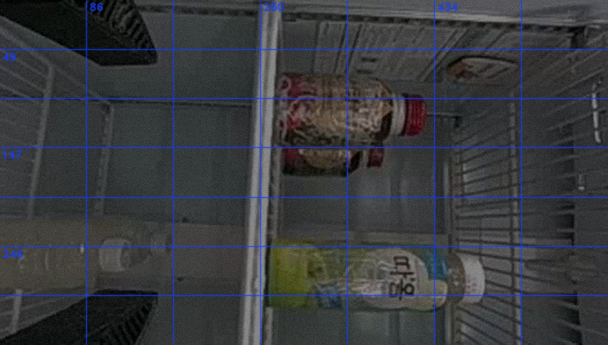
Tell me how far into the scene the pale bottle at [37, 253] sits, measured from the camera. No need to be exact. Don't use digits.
thirty-three centimetres
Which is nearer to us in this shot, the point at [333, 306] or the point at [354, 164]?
the point at [333, 306]
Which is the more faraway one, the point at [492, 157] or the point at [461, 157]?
the point at [461, 157]
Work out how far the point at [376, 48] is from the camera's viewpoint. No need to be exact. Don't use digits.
forty-two centimetres
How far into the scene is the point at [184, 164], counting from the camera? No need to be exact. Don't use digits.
sixty-five centimetres
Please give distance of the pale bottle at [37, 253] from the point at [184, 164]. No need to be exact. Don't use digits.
thirty-two centimetres
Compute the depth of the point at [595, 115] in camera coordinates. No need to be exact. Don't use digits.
thirty-four centimetres
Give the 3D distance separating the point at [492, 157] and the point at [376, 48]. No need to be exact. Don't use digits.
twenty-three centimetres
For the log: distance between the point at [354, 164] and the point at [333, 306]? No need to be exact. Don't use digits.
twenty-two centimetres
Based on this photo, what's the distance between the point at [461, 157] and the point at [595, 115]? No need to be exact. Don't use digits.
twenty-seven centimetres
